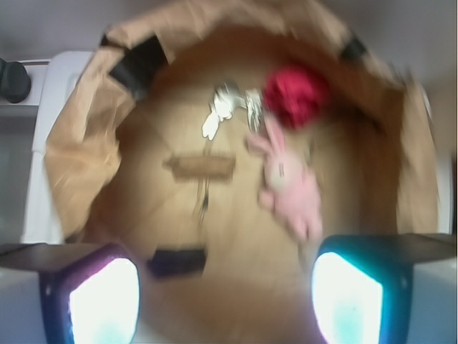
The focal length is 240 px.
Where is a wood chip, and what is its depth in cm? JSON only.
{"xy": [202, 166], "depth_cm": 22.7}
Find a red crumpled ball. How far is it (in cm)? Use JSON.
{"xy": [297, 94], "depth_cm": 20.5}
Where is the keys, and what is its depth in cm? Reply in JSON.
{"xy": [225, 107], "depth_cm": 23.0}
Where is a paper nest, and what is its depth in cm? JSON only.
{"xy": [79, 165], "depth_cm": 12.8}
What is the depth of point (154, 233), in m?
0.222
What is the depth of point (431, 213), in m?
0.137
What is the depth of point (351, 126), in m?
0.242
